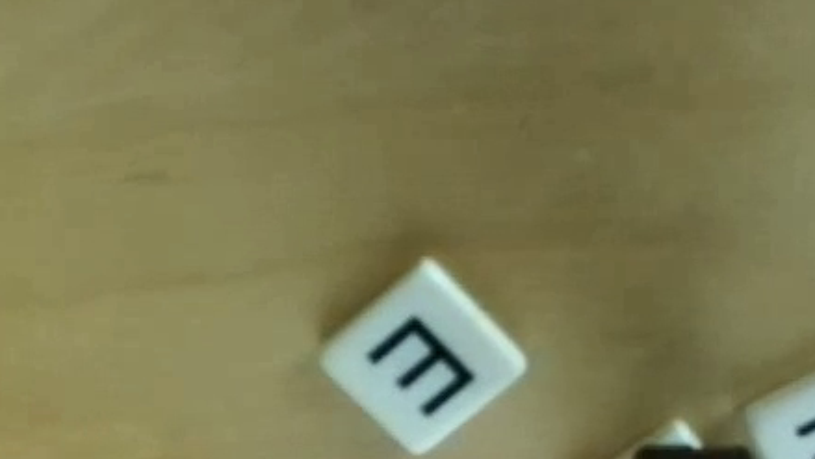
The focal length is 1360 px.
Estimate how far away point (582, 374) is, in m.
0.170
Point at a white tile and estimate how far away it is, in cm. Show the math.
Pixel: (422, 359)
Opposite edges: (368, 414), (479, 307)
Size in the image = sqrt((479 - 368)^2 + (414 - 307)^2) = 154 px
Physical size ≈ 1.9 cm
Depth = focal length * physical size / size in the image = 1360 * 1.9 / 154 = 16.8 cm
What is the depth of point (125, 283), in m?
0.164
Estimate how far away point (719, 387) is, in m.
0.171
